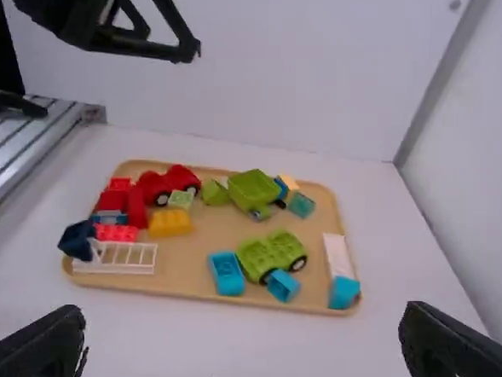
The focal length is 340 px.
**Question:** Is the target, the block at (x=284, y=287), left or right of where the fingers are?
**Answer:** Right.

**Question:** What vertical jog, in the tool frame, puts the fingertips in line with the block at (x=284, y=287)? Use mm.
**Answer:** 199 mm down.

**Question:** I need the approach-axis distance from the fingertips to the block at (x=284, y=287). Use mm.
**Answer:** Around 247 mm.

